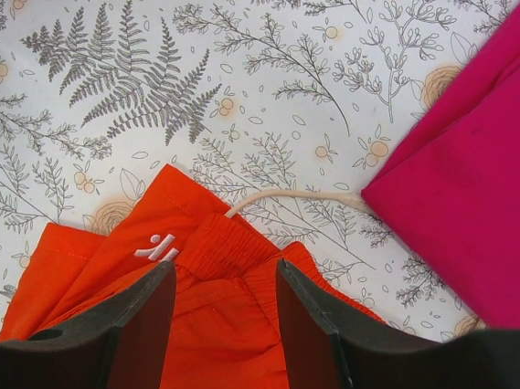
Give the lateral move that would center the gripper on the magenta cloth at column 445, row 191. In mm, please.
147mm to the right.
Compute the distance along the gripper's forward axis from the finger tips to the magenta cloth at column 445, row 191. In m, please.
0.090m.
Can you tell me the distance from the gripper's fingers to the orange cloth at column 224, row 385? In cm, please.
11.7cm.
